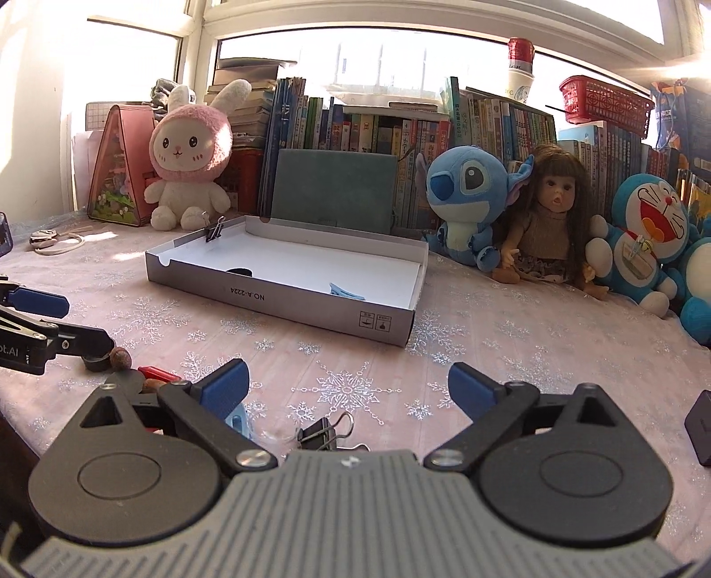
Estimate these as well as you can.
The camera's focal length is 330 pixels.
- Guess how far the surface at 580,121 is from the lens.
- 509 mm
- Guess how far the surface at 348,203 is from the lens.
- 554 mm
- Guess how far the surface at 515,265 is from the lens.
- 465 mm
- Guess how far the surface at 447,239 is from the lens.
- 509 mm
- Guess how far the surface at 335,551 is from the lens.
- 35 mm
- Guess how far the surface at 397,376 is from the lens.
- 242 mm
